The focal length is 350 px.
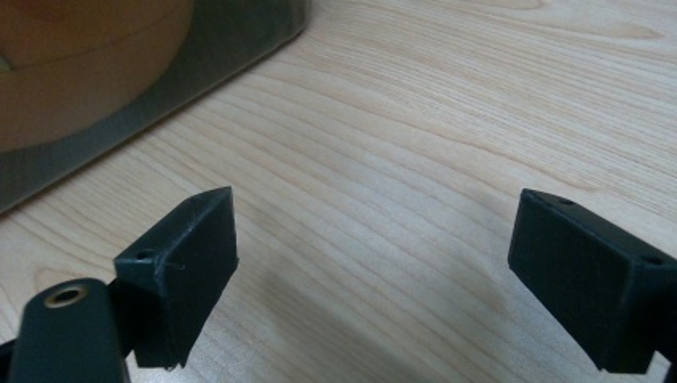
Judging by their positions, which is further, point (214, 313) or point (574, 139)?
point (574, 139)

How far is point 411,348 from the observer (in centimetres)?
10.1

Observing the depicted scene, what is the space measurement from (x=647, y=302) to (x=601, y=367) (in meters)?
0.016

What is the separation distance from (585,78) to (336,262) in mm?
131

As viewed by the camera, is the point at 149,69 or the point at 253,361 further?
the point at 149,69

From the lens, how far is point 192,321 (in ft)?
0.232

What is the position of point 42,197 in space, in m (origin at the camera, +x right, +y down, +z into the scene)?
(-0.116, 0.002, 0.135)

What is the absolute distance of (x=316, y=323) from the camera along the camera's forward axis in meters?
0.106

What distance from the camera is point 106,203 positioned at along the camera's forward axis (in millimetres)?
132

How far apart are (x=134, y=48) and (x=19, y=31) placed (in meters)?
0.030

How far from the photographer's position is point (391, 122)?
0.141 meters

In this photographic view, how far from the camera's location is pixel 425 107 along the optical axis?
0.472ft

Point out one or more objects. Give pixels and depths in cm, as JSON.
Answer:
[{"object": "container", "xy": [120, 72], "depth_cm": 12.1}]

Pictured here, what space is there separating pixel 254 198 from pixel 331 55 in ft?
0.264

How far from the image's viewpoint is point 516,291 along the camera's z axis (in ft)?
0.349

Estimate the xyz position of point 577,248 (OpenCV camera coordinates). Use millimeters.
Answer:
(49, 12, 71)

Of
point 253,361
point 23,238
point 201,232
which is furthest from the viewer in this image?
point 23,238

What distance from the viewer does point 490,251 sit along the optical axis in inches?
4.45
